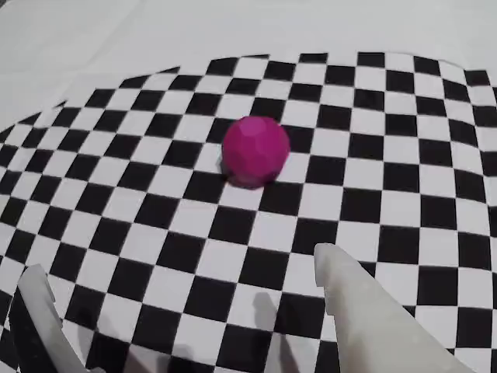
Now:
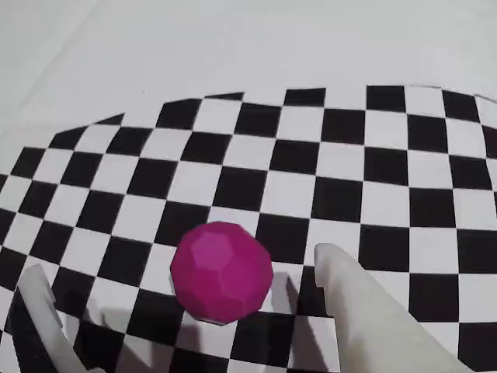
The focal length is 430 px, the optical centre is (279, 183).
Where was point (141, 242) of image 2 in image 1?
[196, 142]
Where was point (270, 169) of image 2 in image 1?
[288, 99]
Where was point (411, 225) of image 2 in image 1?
[385, 134]
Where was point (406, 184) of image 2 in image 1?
[383, 111]
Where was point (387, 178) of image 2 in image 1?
[369, 107]
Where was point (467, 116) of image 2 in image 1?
[431, 72]
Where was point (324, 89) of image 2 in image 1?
[326, 54]
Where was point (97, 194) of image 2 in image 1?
[161, 115]
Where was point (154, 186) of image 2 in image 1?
[206, 110]
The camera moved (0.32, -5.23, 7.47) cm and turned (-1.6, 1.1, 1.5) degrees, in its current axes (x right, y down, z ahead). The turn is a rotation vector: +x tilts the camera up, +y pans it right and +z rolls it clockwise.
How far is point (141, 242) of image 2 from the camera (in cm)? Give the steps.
In image 1: (196, 142)
Lens distortion: too large to triangulate
Estimated depth ≈ 16.3 cm
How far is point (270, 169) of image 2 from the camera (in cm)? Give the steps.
In image 1: (288, 99)
Lens distortion: small
Without the rotation = (288, 99) rotated by (1.6, -1.1, -1.5) degrees = (277, 86)
Disparity in y = 86 - 169 = -83 px
Pixels from centre = 86 - 183 = -97 px
Depth = (focal length × move down - pixels from centre × move ahead) / disparity = (430 × (-5.23) - (-97) × 7.47) / (-83) = (-2248.9 - (-724.59)) / (-83) = -1524.31 / (-83) = 18.4 cm
